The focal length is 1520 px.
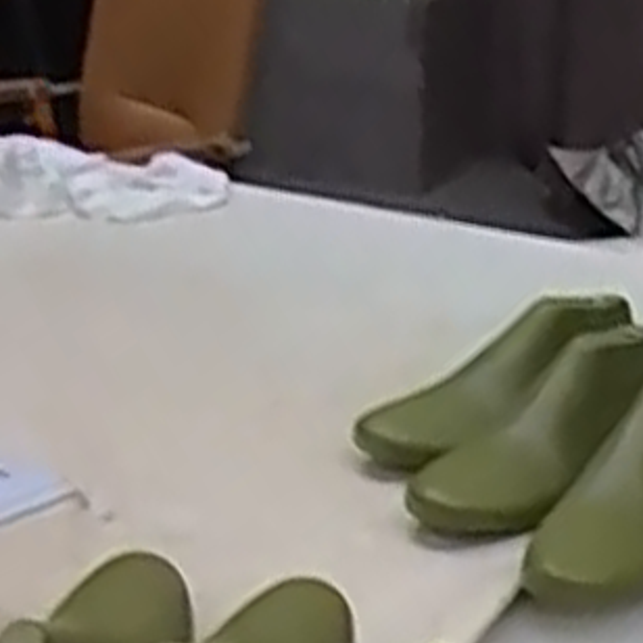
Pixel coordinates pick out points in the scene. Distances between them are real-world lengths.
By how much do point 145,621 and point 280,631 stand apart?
0.076m

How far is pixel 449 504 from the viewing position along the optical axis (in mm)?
945

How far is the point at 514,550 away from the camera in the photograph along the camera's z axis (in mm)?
916

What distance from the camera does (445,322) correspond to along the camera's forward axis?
1.278m

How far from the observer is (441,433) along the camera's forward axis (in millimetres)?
1010

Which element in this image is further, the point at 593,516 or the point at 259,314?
the point at 259,314

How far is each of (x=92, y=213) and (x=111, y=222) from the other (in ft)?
0.071

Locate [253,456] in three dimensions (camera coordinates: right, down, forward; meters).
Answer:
(-0.047, 0.093, 1.054)

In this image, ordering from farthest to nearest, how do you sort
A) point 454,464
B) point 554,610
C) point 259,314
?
point 259,314
point 454,464
point 554,610

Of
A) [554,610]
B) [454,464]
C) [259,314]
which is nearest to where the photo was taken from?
[554,610]

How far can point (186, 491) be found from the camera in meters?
1.029

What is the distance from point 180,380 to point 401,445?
449mm

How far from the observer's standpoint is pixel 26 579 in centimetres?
92.6

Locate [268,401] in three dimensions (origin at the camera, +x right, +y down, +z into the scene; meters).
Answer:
(-0.038, 0.058, 1.102)

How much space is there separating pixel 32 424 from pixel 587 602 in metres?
0.699

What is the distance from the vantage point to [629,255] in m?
1.392

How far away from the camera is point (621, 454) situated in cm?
94.4

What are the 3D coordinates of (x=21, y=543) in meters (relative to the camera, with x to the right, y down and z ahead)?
(-0.187, 0.139, 0.949)

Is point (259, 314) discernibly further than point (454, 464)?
Yes

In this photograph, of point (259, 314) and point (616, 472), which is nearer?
point (616, 472)

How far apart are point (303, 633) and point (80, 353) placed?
2.224 feet

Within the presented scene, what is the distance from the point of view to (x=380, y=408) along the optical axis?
41.28 inches

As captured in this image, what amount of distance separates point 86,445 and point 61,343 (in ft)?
0.332
